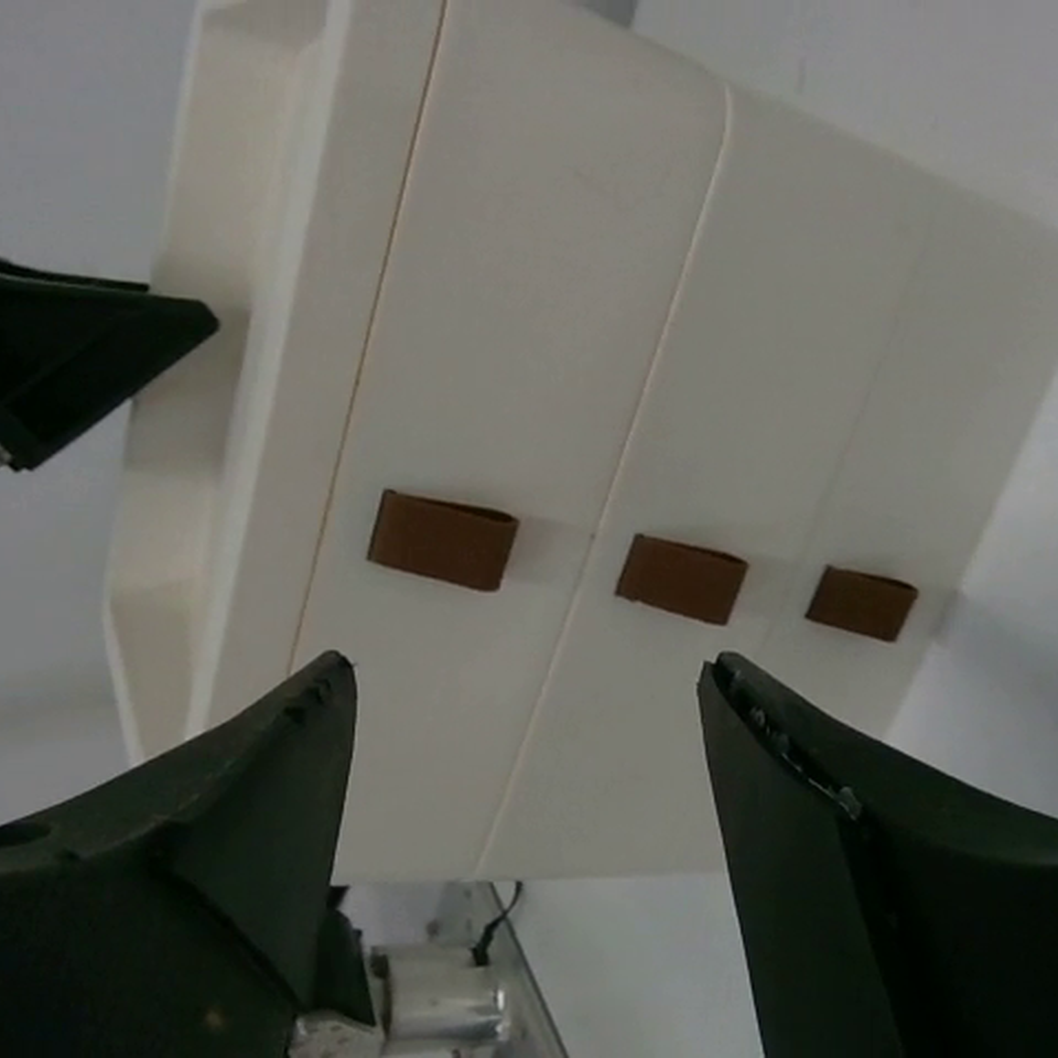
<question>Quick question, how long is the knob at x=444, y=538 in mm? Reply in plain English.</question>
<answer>I'd guess 36 mm.</answer>
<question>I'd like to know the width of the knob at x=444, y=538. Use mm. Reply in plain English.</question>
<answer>roughly 21 mm</answer>
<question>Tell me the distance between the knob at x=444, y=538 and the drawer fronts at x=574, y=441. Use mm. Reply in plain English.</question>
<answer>About 42 mm, straight-line.</answer>
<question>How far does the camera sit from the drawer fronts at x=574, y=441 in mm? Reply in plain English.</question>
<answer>It's 227 mm away.</answer>
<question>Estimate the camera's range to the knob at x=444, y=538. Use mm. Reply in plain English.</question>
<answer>The camera is 221 mm from the knob at x=444, y=538.</answer>
